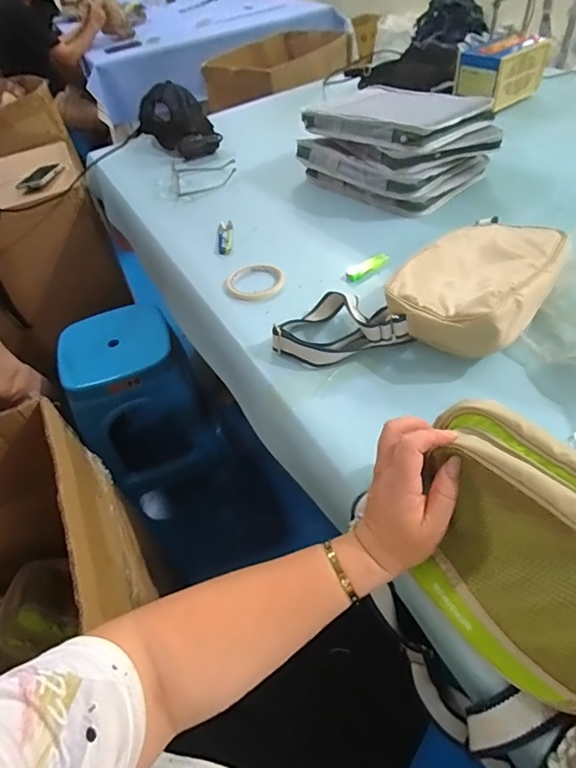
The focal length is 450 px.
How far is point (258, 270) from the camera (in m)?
0.731
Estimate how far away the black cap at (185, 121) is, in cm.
113.8
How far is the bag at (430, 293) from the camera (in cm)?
59.9
